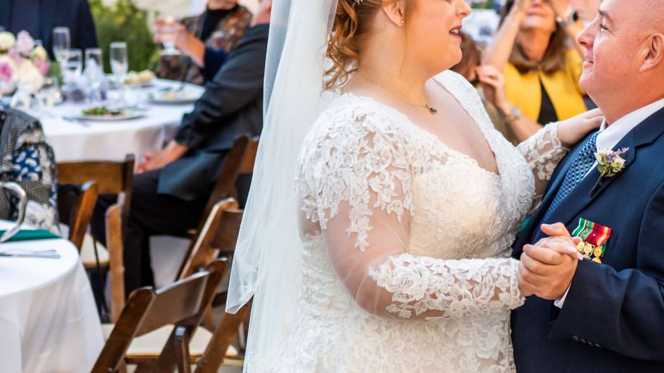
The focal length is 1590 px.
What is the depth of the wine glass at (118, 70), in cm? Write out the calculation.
Opposite edges: (118, 41), (117, 106)
Physical size: about 32.0 cm
Apparent size = sqrt((118 - 117)^2 + (106 - 41)^2) = 65 px
Depth = focal length * physical size / apparent size = 1590 * 32.0 / 65 = 782.8 cm
